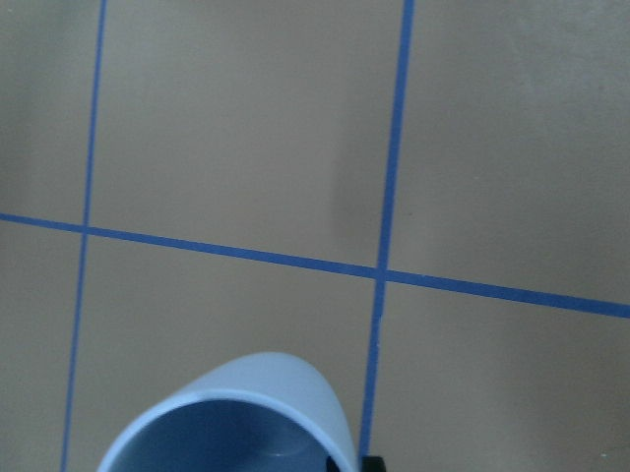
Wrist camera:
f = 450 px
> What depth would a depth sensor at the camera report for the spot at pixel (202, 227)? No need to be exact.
roughly 0.52 m
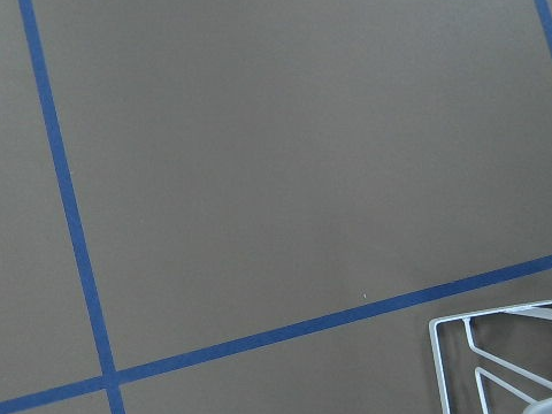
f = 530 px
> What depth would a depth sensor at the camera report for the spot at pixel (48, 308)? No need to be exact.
roughly 0.41 m
